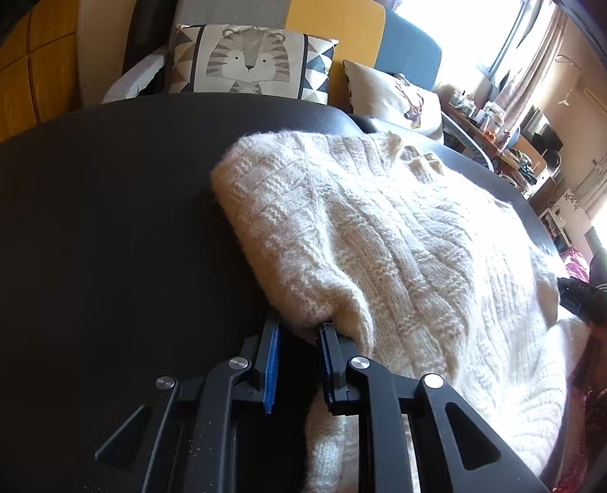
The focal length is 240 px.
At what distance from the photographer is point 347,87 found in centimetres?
71.5

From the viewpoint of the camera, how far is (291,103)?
12.91 inches

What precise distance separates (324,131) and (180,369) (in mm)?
310

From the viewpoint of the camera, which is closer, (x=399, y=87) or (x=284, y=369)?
(x=284, y=369)

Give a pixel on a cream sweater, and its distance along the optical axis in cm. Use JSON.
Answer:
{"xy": [398, 243], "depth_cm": 14.8}

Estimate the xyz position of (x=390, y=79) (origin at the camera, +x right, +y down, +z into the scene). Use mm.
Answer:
(320, -609, 686)

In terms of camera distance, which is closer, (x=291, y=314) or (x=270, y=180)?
(x=291, y=314)

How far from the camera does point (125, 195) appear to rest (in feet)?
0.530

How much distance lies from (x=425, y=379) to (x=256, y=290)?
115mm

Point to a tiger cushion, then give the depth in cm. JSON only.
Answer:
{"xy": [248, 62], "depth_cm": 52.4}

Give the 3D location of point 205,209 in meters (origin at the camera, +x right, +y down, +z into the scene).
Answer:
(-0.076, -0.029, 0.177)

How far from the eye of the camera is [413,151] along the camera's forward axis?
10.58 inches

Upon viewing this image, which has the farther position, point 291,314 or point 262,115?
point 262,115

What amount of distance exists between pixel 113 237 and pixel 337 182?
0.570 ft

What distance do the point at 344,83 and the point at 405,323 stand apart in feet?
2.813

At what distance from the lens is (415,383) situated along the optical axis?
0.073 meters

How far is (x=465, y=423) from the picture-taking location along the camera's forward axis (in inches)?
1.84

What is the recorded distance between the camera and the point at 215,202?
184 millimetres

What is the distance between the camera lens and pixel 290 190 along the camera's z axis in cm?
15.3
